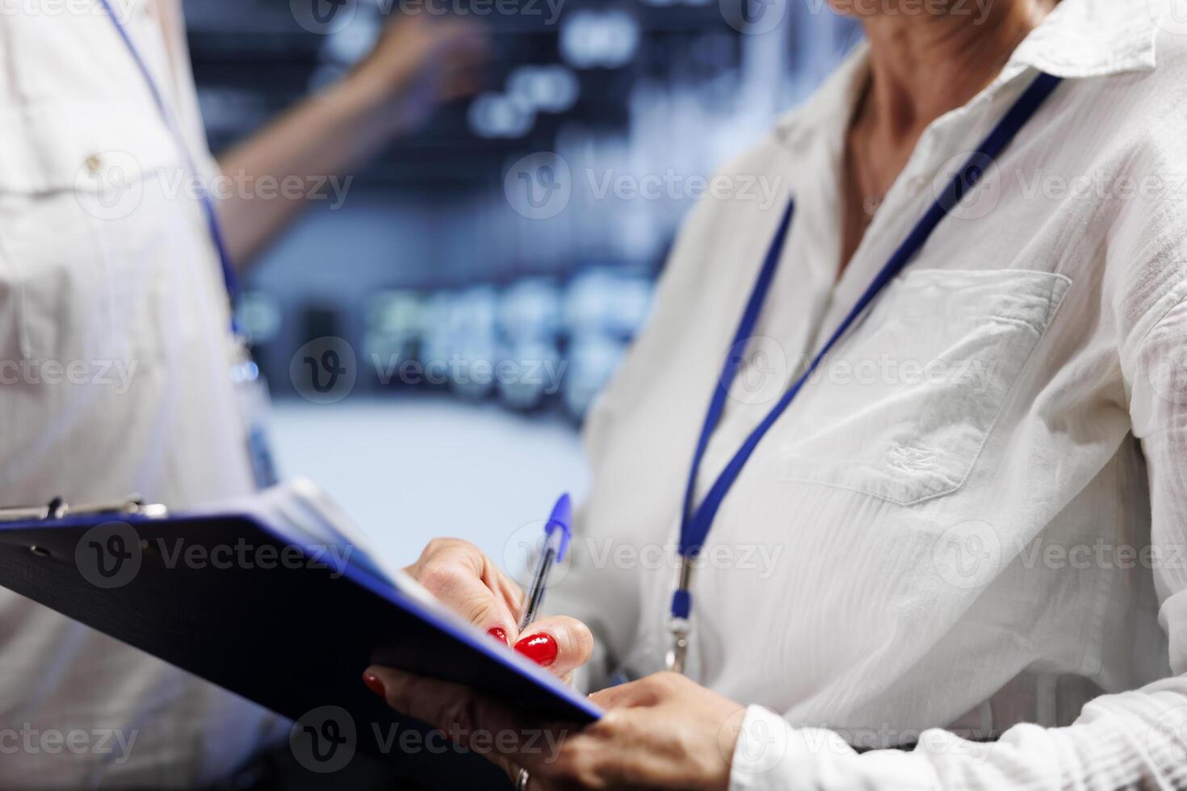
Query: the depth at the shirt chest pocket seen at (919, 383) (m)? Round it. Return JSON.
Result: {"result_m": 0.81}
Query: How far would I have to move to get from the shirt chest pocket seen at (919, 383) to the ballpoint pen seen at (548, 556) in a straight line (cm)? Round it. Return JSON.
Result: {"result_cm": 23}
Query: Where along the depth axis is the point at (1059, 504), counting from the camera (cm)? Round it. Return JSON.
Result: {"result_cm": 75}
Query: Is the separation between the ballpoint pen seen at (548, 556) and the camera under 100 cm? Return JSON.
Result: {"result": true}
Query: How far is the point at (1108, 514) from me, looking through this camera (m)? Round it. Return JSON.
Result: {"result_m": 0.78}
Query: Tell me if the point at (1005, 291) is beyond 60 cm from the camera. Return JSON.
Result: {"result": true}
